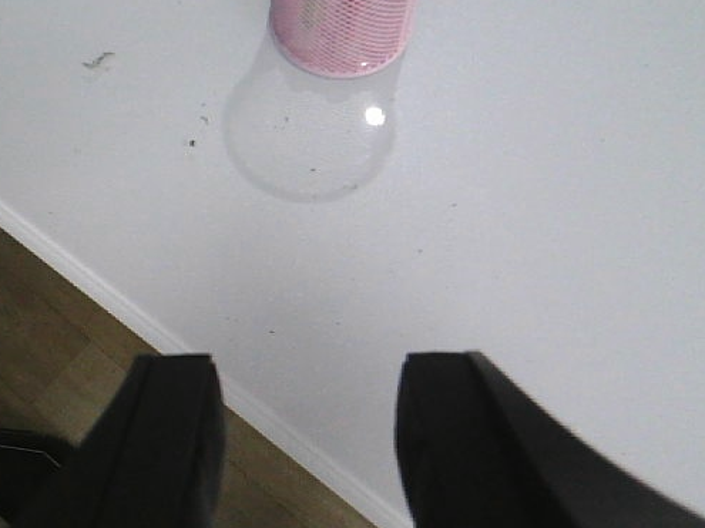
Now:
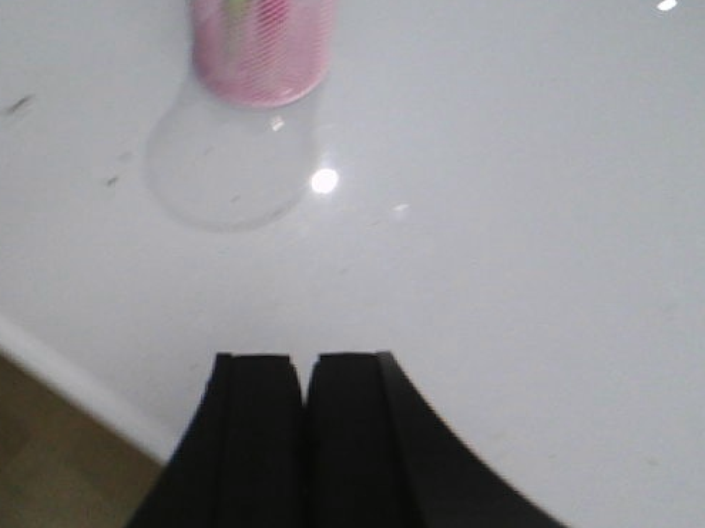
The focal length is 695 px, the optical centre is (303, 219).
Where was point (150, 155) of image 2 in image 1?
[229, 121]
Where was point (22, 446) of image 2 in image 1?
[82, 347]
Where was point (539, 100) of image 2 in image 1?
[629, 82]
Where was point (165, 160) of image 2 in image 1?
[244, 126]
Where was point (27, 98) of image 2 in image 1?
[111, 54]
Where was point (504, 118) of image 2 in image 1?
[591, 101]
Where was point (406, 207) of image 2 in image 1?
[481, 190]
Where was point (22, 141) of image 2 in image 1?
[106, 99]
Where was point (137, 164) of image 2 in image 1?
[216, 129]
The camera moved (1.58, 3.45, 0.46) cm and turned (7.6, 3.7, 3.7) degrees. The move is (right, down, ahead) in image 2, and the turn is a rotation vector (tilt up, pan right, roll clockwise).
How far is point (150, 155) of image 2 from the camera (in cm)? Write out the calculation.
In image 1: (229, 121)
Lens distortion: small
Without the rotation = (229, 121) rotated by (-7.6, -3.7, -3.7) degrees = (181, 220)
Disparity in y = 220 - 155 = 65 px
Pixels from centre = 220 - 219 = 1 px
Depth = (focal length · move down - pixels from centre · move ahead) / disparity = (695 · 3.45 - 1 · 0.46) / 65 = (2397.75 - 0.46) / 65 = 2397.29 / 65 = 36.9 cm
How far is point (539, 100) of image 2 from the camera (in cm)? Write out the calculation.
In image 1: (629, 82)
Lens distortion: small
Without the rotation = (629, 82) rotated by (-7.6, -3.7, -3.7) degrees = (564, 160)
Disparity in y = 160 - 100 = 60 px
Pixels from centre = 160 - 219 = -59 px
Depth = (focal length · move down - pixels from centre · move ahead) / disparity = (695 · 3.45 - (-59) · 0.46) / 60 = (2397.75 - (-27.14)) / 60 = 2424.89 / 60 = 40.4 cm
